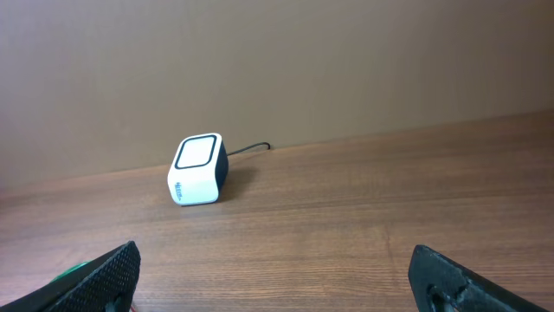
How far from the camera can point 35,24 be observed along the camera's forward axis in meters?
0.582

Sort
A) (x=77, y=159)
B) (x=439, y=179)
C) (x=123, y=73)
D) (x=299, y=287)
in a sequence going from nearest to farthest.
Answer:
(x=299, y=287) → (x=439, y=179) → (x=123, y=73) → (x=77, y=159)

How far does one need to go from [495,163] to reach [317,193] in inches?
10.88

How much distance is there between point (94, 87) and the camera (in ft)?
2.076

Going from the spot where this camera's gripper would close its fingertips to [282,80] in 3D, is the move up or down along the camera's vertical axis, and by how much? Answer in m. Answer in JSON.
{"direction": "up", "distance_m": 0.189}

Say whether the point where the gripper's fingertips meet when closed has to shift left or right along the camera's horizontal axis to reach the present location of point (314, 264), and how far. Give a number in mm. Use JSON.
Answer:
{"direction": "right", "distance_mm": 47}

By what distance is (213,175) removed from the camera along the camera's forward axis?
1.571ft

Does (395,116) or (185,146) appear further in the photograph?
(395,116)

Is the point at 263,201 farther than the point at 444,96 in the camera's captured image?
No

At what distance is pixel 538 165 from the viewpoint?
0.401 metres

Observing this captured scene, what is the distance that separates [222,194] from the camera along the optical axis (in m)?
0.516

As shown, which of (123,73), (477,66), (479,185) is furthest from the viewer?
(123,73)

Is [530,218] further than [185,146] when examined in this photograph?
No

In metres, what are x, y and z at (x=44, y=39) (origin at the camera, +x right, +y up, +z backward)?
(-0.491, 0.247, -0.594)

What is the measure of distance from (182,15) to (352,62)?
1.130ft

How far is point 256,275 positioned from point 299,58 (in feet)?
1.333

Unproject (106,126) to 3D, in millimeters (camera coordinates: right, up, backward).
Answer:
(-408, 68, -676)

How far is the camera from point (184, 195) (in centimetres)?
49.3

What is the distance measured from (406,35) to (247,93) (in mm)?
325

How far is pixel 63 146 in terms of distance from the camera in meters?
0.716

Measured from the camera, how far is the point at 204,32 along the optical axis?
0.551m

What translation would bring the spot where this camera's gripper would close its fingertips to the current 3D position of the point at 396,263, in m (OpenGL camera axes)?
(0.133, -0.084, -0.210)

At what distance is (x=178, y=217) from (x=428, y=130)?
1.683 feet

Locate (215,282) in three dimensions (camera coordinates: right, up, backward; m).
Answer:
(-0.070, -0.152, -0.334)

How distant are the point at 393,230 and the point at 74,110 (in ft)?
2.401

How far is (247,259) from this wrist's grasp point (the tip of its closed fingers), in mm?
282

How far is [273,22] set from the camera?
1.738ft
